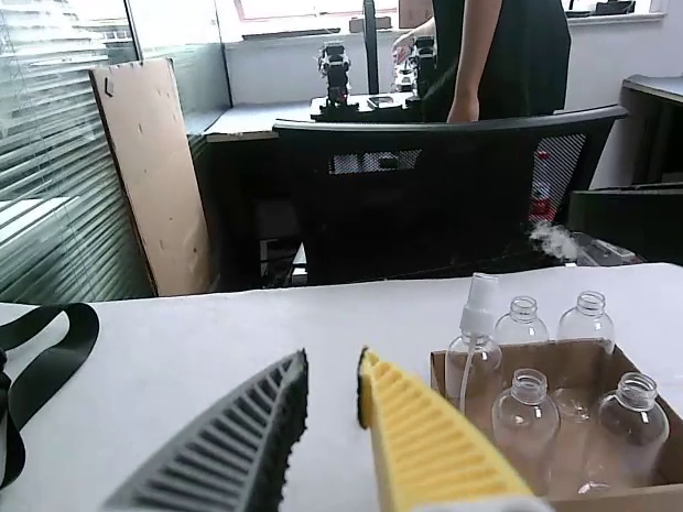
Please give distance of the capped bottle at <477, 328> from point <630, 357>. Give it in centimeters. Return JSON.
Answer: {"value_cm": 23.0}
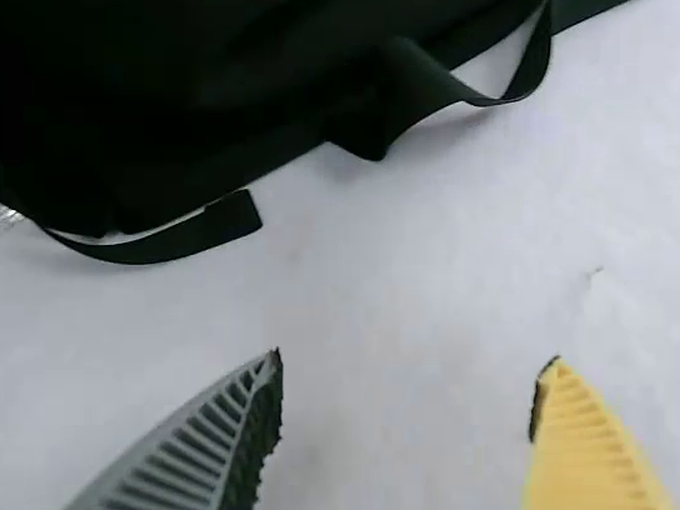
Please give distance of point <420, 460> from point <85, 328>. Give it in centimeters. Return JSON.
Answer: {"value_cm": 14.4}
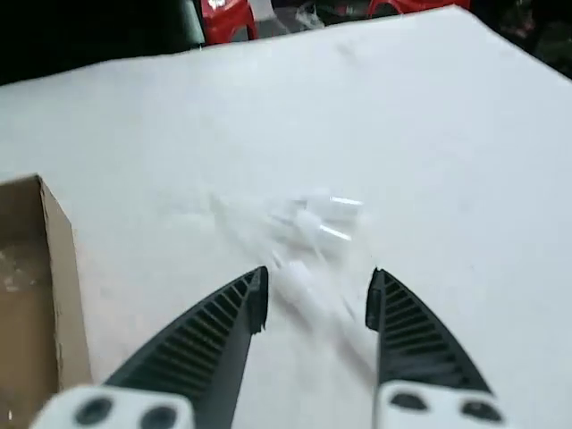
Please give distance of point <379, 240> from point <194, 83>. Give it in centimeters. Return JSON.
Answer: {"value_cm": 25.0}
